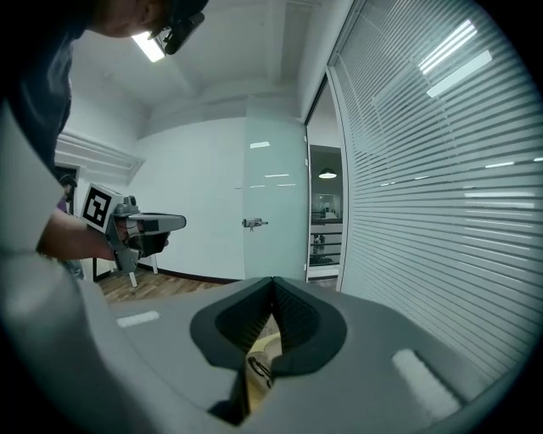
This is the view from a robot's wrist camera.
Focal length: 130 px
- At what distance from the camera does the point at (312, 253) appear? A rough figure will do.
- 1.9m
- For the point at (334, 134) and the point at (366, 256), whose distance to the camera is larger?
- the point at (334, 134)
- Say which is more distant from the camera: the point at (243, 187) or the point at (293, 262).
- the point at (293, 262)
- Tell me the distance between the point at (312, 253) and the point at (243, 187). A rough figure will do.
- 1.5m
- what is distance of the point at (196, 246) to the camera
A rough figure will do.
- 1.7m
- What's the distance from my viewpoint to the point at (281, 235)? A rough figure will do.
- 1.3m
